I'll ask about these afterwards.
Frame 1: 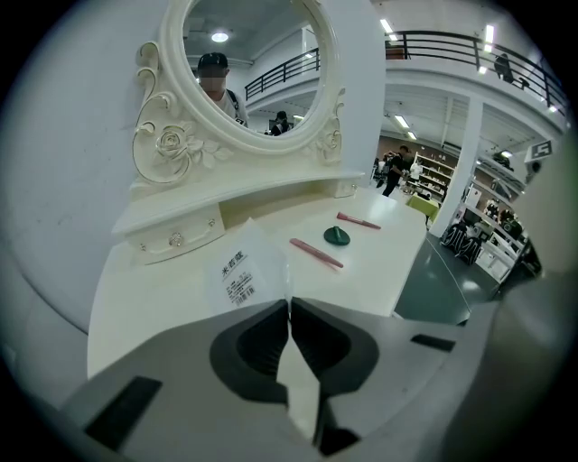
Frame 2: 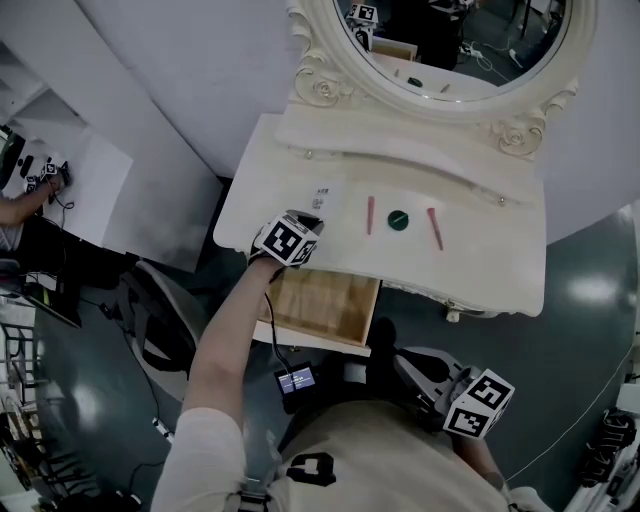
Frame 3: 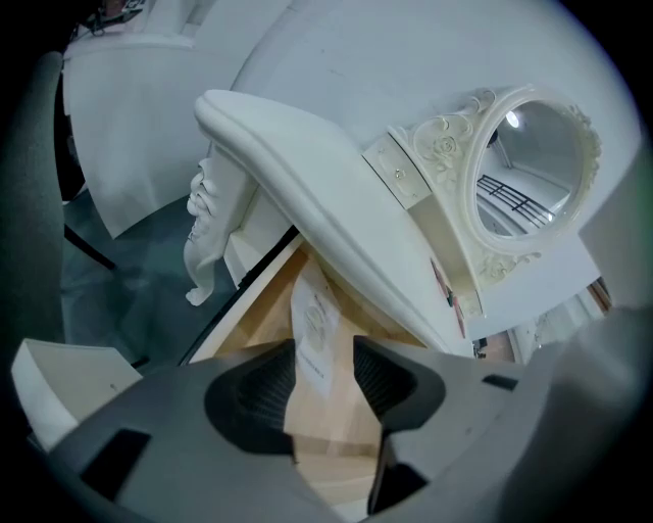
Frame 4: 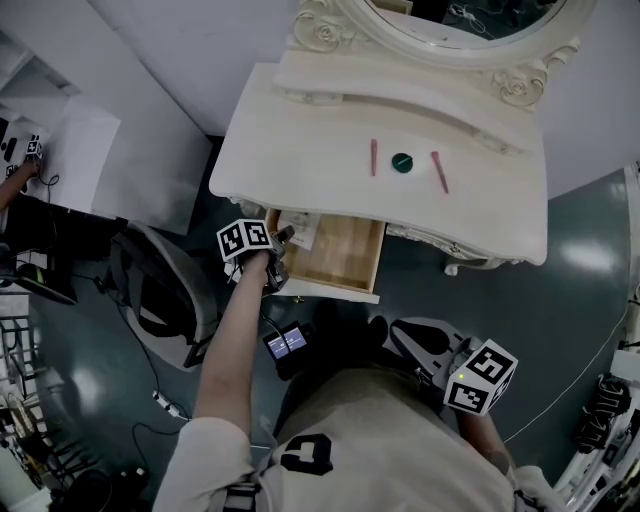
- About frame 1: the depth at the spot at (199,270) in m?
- roughly 0.196 m
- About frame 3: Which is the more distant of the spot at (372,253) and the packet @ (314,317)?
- the packet @ (314,317)
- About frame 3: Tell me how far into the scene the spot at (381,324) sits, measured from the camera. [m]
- roughly 0.312 m
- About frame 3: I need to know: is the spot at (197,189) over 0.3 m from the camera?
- nope
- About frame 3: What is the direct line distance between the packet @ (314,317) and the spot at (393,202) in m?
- roughly 0.268 m
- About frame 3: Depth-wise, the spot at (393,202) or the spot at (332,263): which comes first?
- the spot at (332,263)
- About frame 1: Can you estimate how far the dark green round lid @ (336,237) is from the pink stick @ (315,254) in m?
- roughly 0.060 m
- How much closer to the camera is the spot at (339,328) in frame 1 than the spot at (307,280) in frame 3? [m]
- 0.164 m
